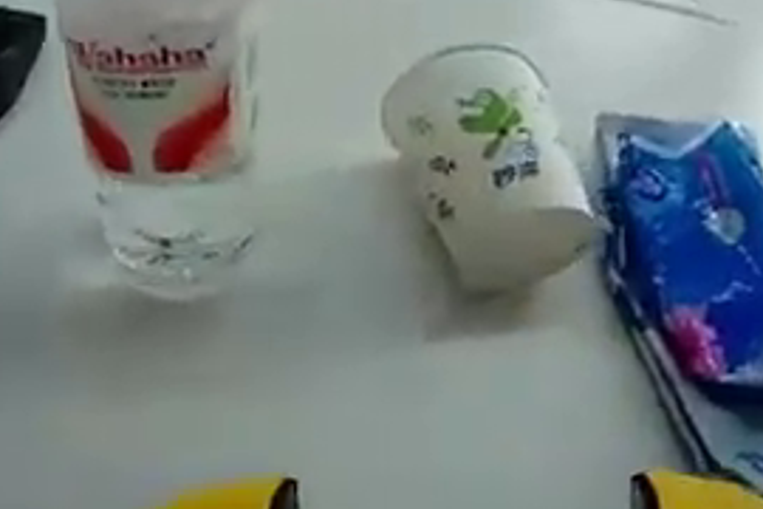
If the paper cup were picked up and set down at the blue packet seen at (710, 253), which way would it have moved across the image: left or right? -> right
Relative to the photo, should the paper cup be pushed down or up so it arrives at the blue packet? -> down
Is the paper cup wider than what fits between fingers that open to 4 cm? Return a boolean. -> True
